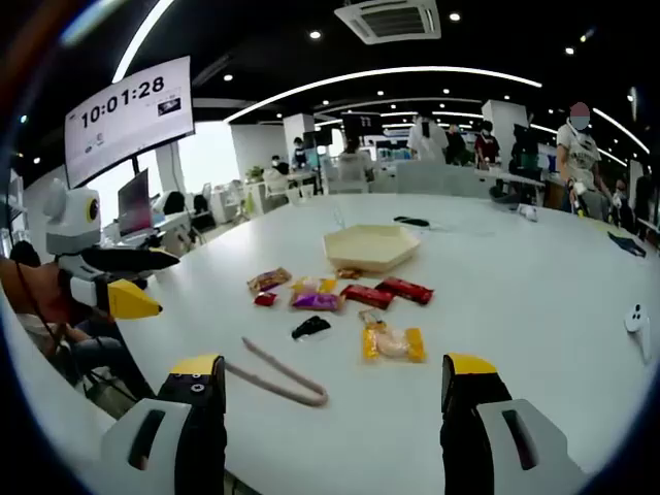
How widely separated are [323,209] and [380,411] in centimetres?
84.2

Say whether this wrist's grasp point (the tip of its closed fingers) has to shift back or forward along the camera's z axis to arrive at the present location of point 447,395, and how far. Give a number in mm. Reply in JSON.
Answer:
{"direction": "back", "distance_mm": 54}

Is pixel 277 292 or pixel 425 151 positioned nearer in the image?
pixel 277 292

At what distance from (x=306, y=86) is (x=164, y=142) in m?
4.16

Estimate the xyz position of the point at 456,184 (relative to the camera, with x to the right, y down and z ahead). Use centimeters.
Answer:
(66.1, -38.9, 100.3)

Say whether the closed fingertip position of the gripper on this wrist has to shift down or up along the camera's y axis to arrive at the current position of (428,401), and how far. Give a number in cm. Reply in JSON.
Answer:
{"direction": "down", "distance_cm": 9.0}

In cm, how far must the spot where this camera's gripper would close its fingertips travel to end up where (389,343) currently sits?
12.2

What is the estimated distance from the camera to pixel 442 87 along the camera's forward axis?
11.563 feet

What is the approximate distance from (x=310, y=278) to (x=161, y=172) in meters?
4.99

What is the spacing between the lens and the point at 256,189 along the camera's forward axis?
12.410 feet

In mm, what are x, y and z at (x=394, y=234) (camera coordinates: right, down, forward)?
(150, -53, 530)

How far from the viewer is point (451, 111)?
4.57 meters

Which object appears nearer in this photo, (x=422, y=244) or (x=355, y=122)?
(x=422, y=244)

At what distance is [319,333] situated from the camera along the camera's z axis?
281 millimetres

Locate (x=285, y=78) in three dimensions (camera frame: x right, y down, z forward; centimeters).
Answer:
(-98.9, -356.4, 322.9)

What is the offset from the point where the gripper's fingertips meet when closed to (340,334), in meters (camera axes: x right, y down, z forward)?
(-0.003, 0.049, 0.147)

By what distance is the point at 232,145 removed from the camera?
4690mm

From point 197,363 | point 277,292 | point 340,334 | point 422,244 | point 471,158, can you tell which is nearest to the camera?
point 197,363

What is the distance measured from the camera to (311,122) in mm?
5531

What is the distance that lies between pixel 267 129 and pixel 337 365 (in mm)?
6696

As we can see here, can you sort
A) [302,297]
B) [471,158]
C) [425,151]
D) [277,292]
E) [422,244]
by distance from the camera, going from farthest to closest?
[471,158]
[425,151]
[422,244]
[277,292]
[302,297]

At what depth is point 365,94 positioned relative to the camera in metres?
4.45

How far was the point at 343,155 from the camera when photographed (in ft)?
7.23

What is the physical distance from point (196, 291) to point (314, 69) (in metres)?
4.45

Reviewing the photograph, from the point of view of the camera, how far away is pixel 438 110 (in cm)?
465.8

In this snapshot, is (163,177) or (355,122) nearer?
(355,122)

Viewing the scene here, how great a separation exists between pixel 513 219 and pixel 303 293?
78.6 centimetres
